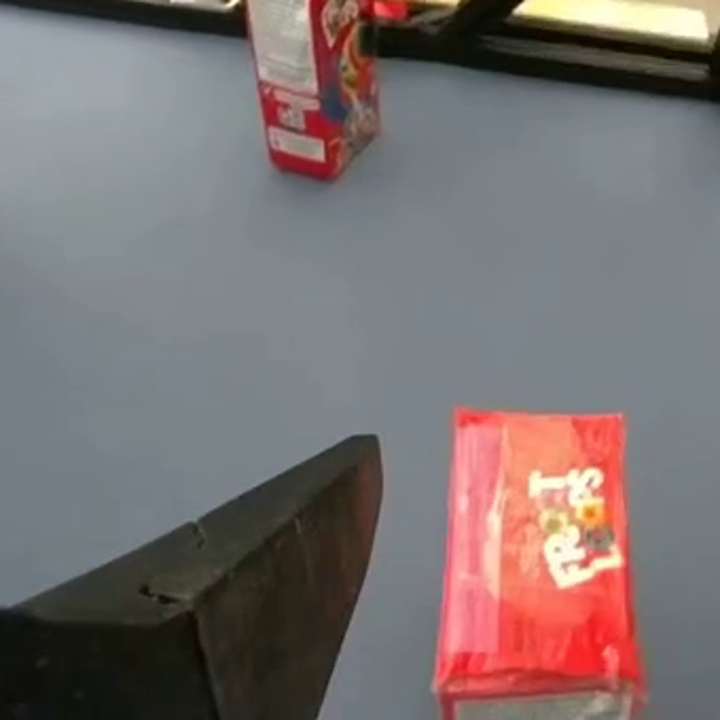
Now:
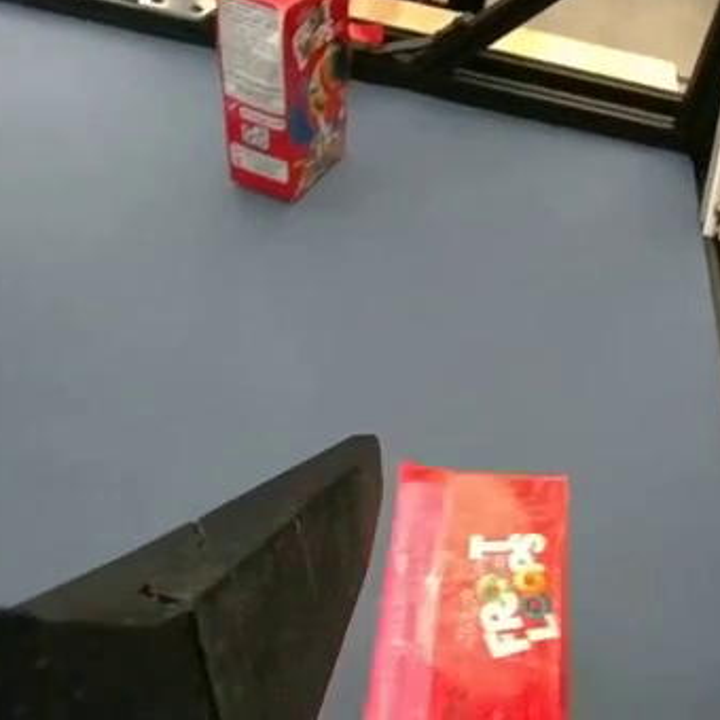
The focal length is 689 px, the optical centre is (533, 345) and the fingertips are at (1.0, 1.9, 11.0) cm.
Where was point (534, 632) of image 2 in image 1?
[598, 561]
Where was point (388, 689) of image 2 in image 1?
[459, 620]
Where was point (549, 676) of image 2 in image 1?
[615, 604]
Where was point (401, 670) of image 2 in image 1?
[470, 602]
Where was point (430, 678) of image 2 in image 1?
[498, 609]
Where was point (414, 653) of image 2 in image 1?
[480, 586]
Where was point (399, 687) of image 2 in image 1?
[469, 618]
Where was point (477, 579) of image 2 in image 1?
[538, 514]
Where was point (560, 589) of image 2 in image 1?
[621, 521]
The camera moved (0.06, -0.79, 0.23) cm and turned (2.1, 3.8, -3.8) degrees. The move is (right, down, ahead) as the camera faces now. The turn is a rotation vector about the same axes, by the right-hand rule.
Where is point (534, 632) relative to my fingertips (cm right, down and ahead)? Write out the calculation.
Same point in image 1: (598, 561)
Lens distortion: small
Without the rotation = (598, 561) rotated by (-2.1, -3.8, 3.8) degrees = (537, 591)
Disparity in y = 591 - 632 = -41 px
Pixels from centre = 591 - 345 = 246 px
Depth = (focal length * move down - pixels from centre * move ahead) / disparity = (689 * (-0.79) - 246 * 0.23) / (-41) = (-544.31 - 56.58) / (-41) = -600.89 / (-41) = 14.7 cm
Right of the camera = (x - centre x) * depth / focal length = (534 - 533) * 14.7 / 689 = 0.0 cm
Down from the camera = (y - centre y) * depth / focal length = (632 - 345) * 14.7 / 689 = 6.1 cm
From the fingertips = (right, down, depth) - fingertips = (0.0, 6.1, 14.7) - (1.0, 1.9, 11.0) = (-1.0, 4.2, 3.7) cm
Would closing now pinch that exact spot? no
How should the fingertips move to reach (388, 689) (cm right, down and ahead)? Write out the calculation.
Same point in image 1: (459, 620)
Lens distortion: small
Without the rotation = (459, 620) rotated by (-2.1, -3.8, 3.8) degrees = (391, 646)
Disparity in y = 646 - 689 = -43 px
Pixels from centre = 646 - 345 = 301 px
Depth = (focal length * move down - pixels from centre * move ahead) / disparity = (689 * (-0.79) - 301 * 0.23) / (-43) = (-544.31 - 69.23) / (-43) = -613.54 / (-43) = 14.3 cm
Right of the camera = (x - centre x) * depth / focal length = (388 - 533) * 14.3 / 689 = -3.0 cm
Down from the camera = (y - centre y) * depth / focal length = (689 - 345) * 14.3 / 689 = 7.1 cm
From the fingertips = (right, down, depth) - fingertips = (-3.0, 7.1, 14.3) - (1.0, 1.9, 11.0) = (-4.0, 5.2, 3.3) cm
Would closing now pinch that exact spot? no
